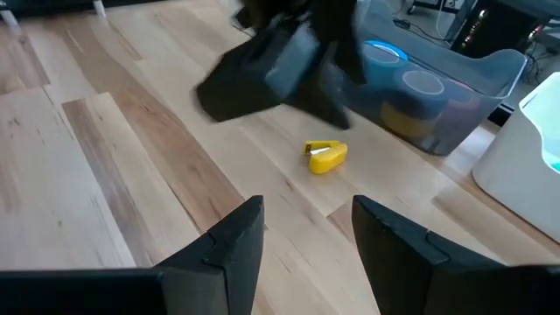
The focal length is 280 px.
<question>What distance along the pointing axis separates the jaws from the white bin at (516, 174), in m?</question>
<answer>0.12</answer>
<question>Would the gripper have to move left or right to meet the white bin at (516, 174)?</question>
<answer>right</answer>
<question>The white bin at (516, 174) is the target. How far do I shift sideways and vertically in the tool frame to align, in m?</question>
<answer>right by 0.19, down by 0.04</answer>
